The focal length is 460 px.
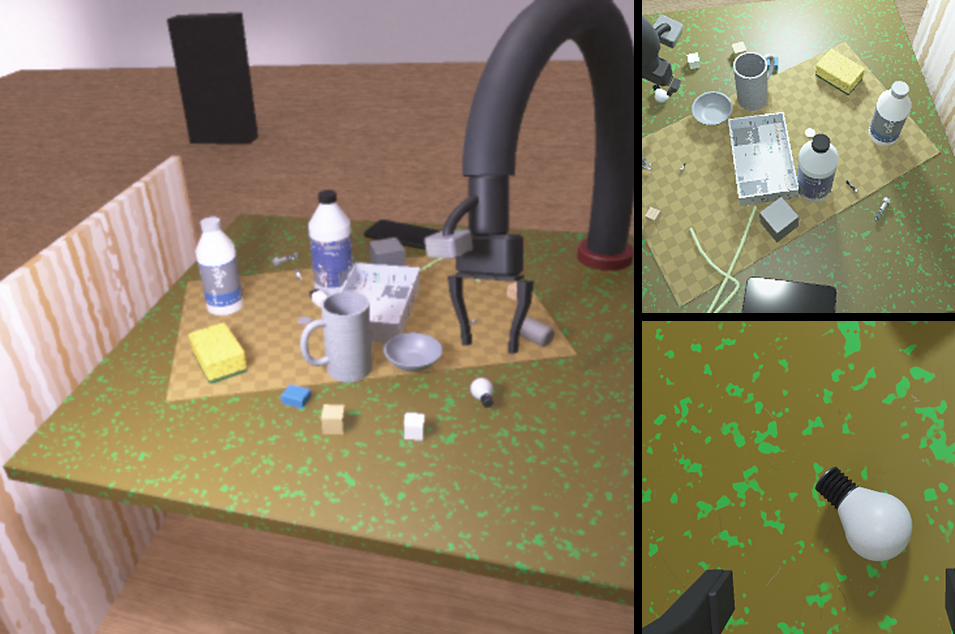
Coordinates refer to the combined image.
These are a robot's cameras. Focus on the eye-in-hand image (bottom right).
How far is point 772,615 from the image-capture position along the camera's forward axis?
0.222 meters

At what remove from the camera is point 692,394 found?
0.808 feet

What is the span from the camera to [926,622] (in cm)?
19.3

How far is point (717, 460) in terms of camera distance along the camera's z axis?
23.8cm

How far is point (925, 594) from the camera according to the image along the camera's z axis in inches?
7.63

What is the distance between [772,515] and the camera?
0.225 meters

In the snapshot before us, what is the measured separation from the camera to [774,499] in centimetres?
22.5

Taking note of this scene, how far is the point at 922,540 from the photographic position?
0.195 meters

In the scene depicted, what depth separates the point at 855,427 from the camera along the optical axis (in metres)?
0.210
